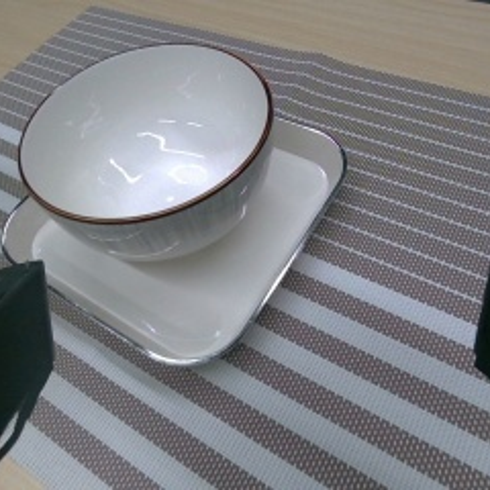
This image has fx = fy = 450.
In image terms, the vertical direction the white plate seen at column 180, row 305 must move to reach the bowl seen at column 156, row 107 is up.
to get centred horizontally in the frame, the bowl seen at column 156, row 107 needs to go right.
